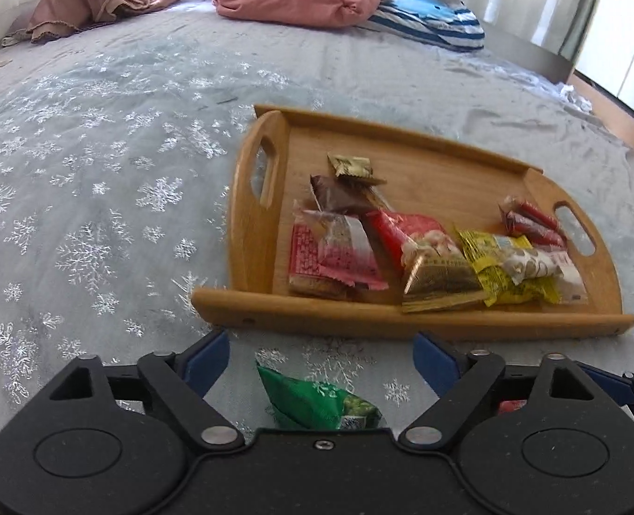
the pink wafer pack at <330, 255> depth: 7.7 inches
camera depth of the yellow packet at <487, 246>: 9.9 inches
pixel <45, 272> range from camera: 7.3 inches
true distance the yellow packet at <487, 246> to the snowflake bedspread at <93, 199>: 12.4 inches
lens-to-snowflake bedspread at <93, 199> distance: 9.2 inches
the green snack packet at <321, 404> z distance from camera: 5.2 inches
